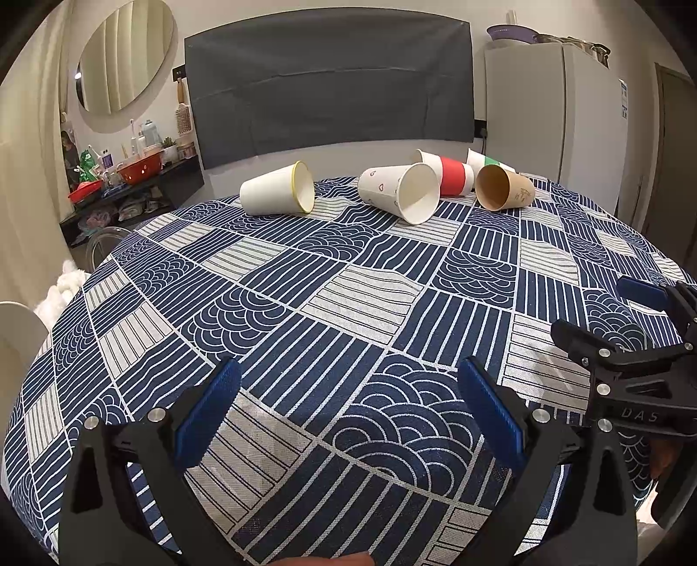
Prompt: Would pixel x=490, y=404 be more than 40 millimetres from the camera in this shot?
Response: yep

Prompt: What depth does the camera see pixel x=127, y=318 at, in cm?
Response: 19.9 centimetres

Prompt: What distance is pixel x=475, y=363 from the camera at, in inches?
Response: 3.9 inches

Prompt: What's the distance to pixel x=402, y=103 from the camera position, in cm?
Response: 87.0 centimetres

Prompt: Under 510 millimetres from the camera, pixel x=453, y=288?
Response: yep

